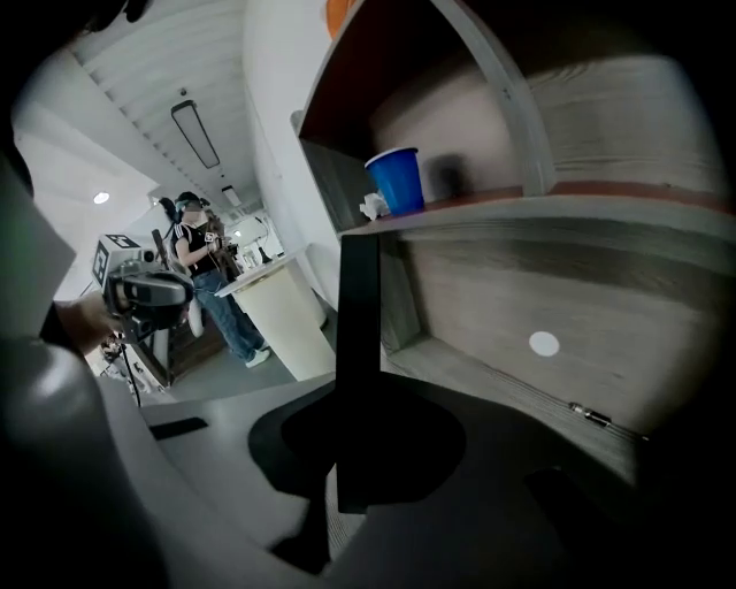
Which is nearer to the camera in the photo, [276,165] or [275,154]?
[275,154]

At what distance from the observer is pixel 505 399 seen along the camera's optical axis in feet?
0.783

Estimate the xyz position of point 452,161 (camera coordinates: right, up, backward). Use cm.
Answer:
(12.2, 18.0, -19.6)

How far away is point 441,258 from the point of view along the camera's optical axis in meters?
0.310

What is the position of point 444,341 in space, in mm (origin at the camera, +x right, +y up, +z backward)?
(209, -137, -428)

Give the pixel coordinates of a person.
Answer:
(219, 288)

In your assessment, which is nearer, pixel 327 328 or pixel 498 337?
pixel 498 337

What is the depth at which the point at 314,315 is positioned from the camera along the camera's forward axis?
5.078 feet

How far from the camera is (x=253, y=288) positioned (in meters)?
0.692

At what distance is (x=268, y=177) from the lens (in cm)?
154.5

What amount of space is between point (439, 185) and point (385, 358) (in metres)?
0.420

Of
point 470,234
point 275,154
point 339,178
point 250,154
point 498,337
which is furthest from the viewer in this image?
point 250,154

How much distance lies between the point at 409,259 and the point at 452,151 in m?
0.238

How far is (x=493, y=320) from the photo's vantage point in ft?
0.869

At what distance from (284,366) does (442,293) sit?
1452 millimetres

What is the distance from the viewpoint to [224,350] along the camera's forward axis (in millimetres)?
1914

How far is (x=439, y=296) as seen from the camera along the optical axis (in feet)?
1.197

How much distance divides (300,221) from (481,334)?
1291mm
